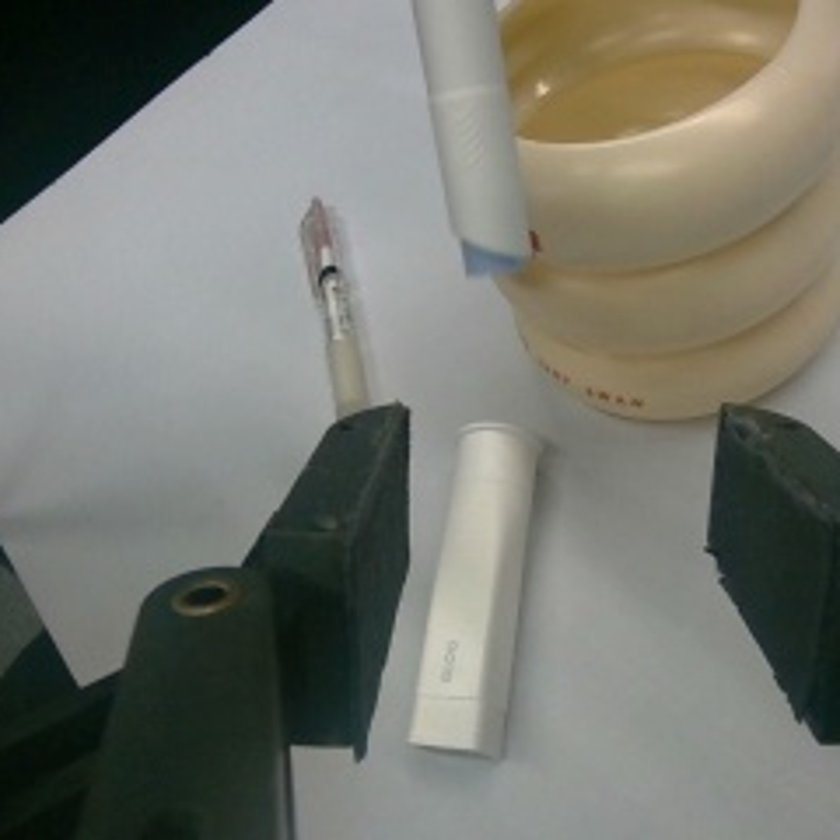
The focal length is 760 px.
How wide does the hand have to open to take the white tube located at [456, 722]? Roughly is fine.
2 cm

Actual length of the white tube located at [456, 722], please. Roughly is fine.
9 cm

When you look at this picture and think about how far things are from the camera, which would you say is nearer, the pen located at [320, 239] or the white tube located at [456, 722]?
the white tube

